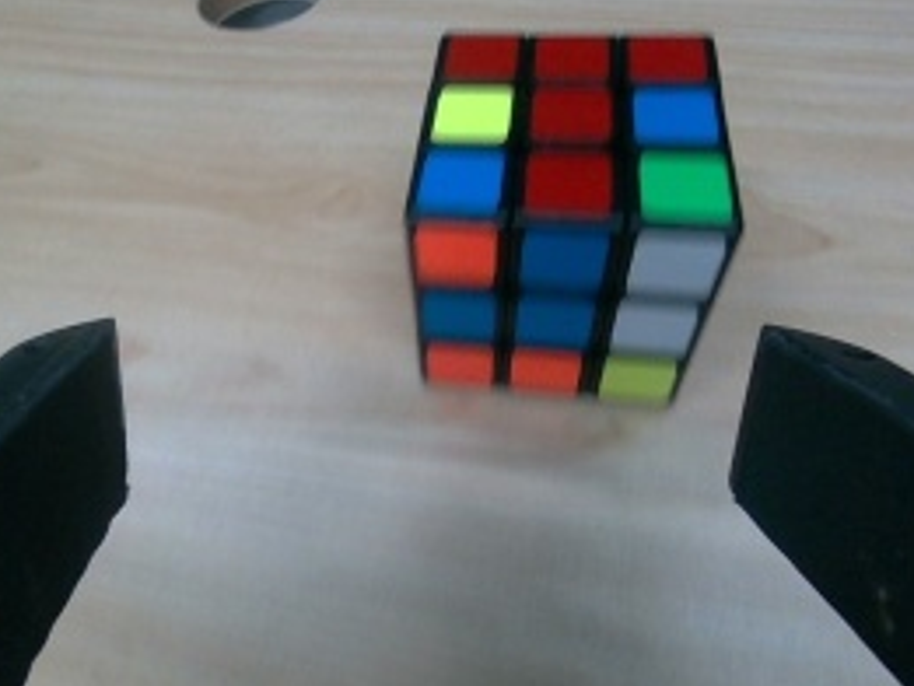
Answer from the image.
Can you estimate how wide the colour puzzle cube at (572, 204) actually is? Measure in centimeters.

5.5

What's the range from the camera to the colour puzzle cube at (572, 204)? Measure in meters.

0.131

